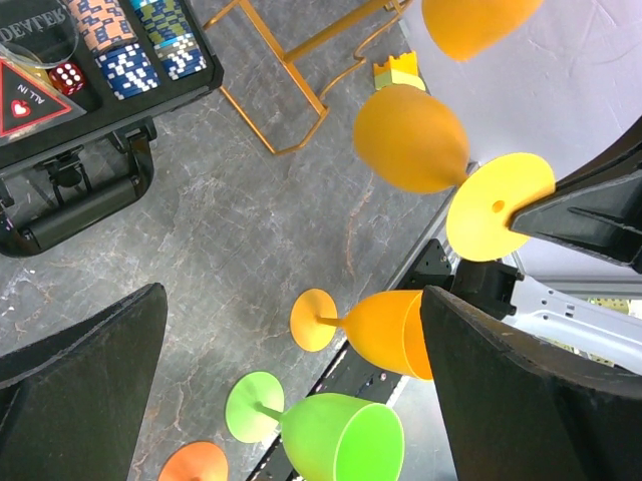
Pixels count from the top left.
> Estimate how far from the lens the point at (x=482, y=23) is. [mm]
375
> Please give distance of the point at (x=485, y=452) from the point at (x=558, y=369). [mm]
32
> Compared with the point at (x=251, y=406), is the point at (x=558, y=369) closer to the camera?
yes
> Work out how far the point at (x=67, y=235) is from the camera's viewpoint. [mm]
339
